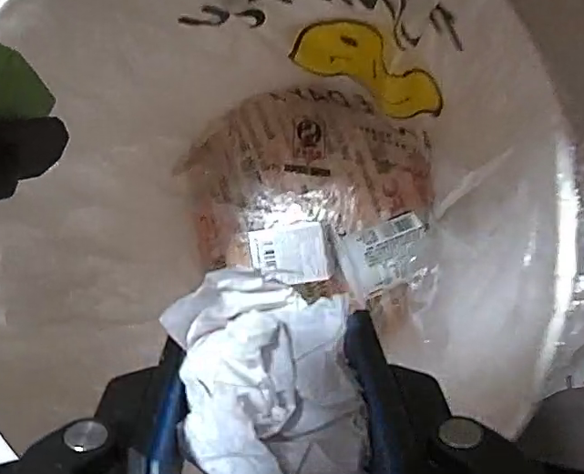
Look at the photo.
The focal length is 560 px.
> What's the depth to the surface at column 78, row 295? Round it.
11 inches.
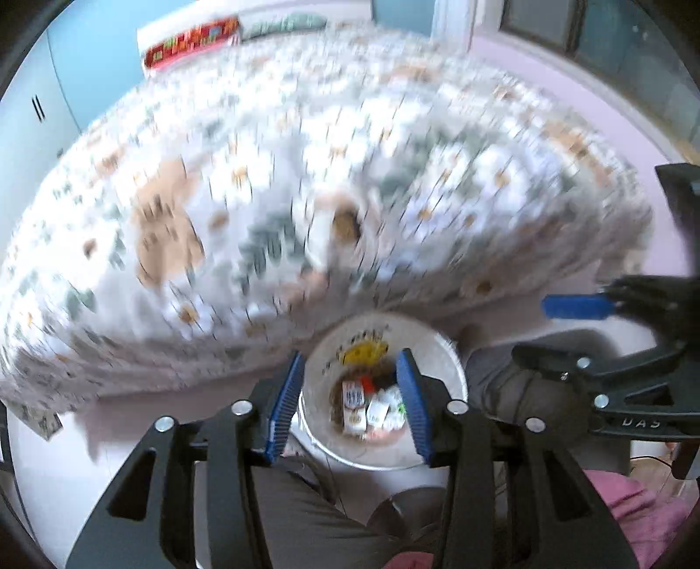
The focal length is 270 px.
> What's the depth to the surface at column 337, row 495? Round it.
20 inches.
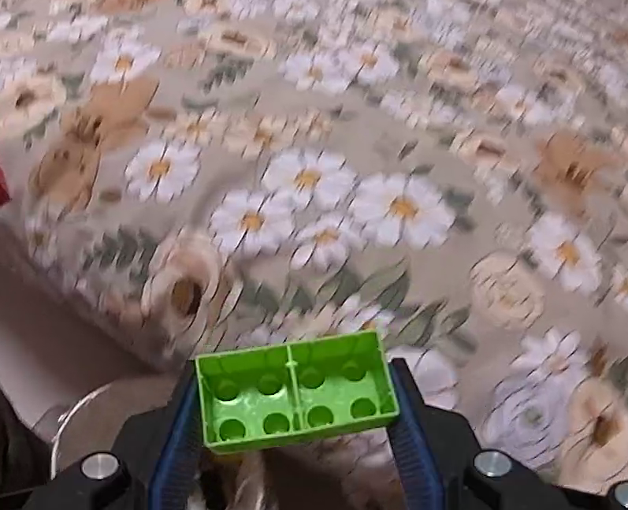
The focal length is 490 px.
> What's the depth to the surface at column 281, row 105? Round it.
18 inches.
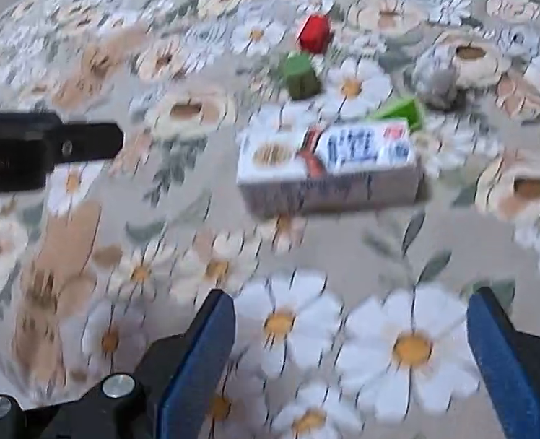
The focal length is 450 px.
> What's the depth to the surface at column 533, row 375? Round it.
3 inches.
